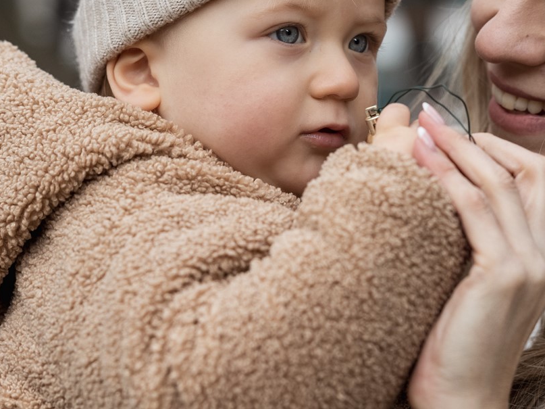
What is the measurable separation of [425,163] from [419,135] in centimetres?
5

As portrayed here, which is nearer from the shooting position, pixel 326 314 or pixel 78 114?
pixel 326 314

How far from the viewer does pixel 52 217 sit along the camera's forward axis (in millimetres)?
1496

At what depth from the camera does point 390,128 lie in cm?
148

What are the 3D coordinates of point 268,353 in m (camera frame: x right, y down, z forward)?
(0.00, 0.16, 1.21)

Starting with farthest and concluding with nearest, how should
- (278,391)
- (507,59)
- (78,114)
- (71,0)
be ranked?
1. (71,0)
2. (507,59)
3. (78,114)
4. (278,391)

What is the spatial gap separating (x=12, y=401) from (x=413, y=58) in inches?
239

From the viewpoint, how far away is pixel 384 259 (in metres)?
1.26

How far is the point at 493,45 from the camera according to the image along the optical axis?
1872 mm

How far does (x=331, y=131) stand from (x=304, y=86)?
0.09 m

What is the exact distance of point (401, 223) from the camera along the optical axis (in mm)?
1282

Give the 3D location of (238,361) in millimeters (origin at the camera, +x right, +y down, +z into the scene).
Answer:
(-36, 165, 1210)

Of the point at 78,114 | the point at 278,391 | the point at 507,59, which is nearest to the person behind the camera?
the point at 278,391

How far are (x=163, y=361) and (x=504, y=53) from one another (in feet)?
2.99

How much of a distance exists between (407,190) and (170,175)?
13.4 inches

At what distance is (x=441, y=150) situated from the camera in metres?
1.42

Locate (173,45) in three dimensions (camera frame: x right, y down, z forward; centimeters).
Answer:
(-15, -24, 170)

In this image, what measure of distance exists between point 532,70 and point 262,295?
0.88m

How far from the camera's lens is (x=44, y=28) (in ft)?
20.1

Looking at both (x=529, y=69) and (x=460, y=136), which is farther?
(x=529, y=69)

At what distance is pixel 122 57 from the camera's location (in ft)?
5.82

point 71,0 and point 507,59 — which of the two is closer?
point 507,59

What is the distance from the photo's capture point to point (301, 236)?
1.27m
